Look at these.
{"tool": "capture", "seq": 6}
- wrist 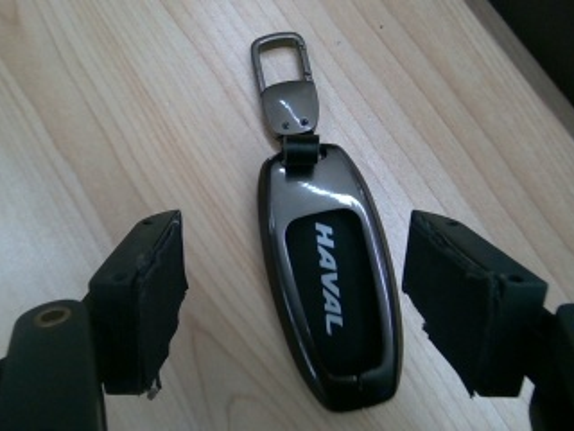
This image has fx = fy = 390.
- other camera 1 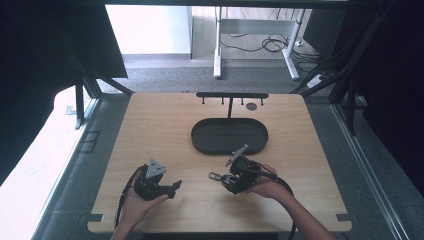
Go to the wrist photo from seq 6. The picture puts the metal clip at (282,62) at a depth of fifteen centimetres.
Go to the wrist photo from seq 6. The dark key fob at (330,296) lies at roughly thirteen centimetres from the camera.
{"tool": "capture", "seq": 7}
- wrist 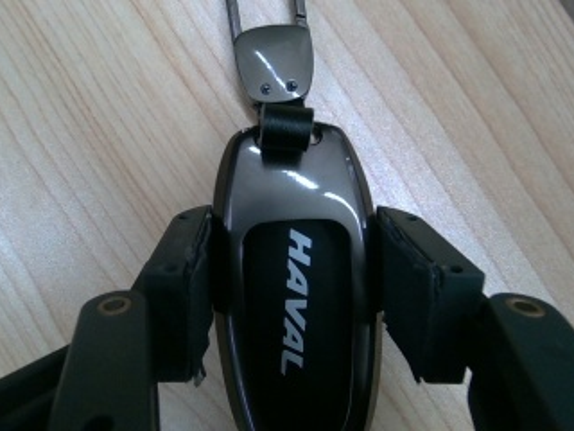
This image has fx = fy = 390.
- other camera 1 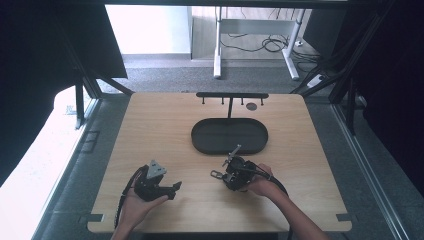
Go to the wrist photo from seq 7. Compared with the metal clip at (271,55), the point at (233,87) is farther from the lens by two centimetres.
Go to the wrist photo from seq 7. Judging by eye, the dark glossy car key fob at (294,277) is eight centimetres from the camera.
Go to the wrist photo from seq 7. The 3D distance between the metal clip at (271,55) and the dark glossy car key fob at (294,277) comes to five centimetres.
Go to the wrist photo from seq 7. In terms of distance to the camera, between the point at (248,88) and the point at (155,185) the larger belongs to the point at (155,185).
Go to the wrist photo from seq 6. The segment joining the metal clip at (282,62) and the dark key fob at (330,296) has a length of nine centimetres.
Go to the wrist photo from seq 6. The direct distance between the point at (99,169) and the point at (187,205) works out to four centimetres.
